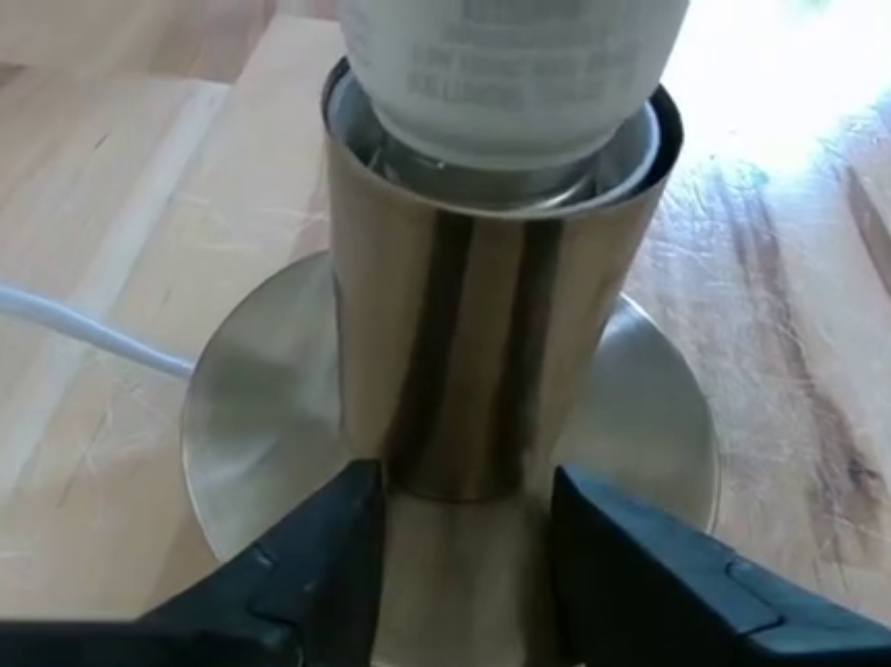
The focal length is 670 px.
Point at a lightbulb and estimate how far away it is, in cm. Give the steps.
Position in the image: (507, 81)
Endpoints: (362, 85), (656, 85)
Apparent size = 656 - 362 = 294 px
Actual size ≈ 2.9 cm
Depth = focal length × actual size / apparent size = 670 × 2.9 / 294 = 6.6 cm
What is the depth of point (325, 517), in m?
0.083
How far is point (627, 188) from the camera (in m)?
0.072
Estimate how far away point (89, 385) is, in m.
0.142
